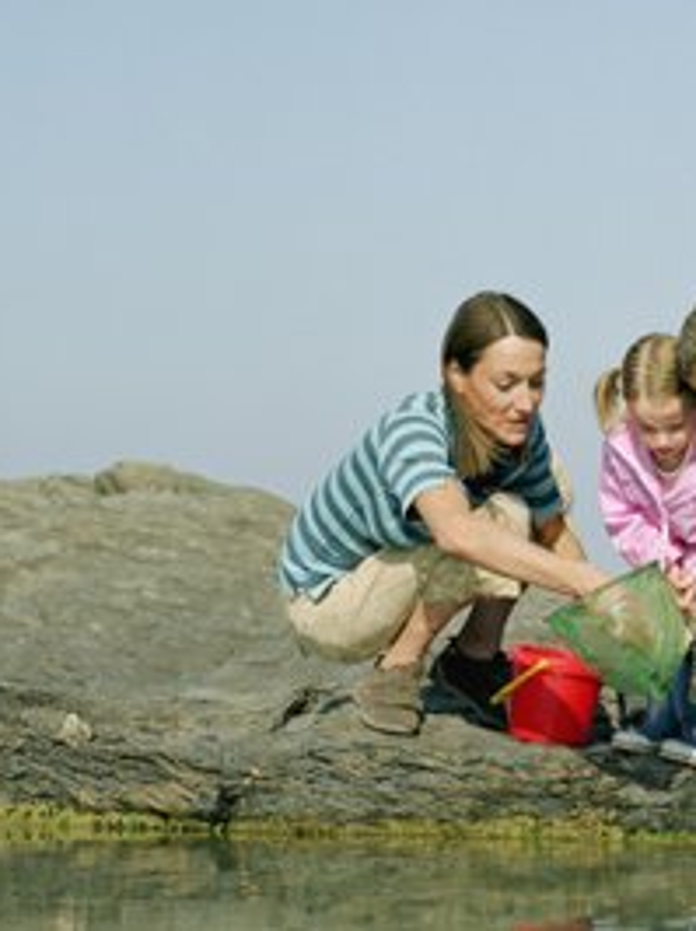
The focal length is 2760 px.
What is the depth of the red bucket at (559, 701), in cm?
748.4
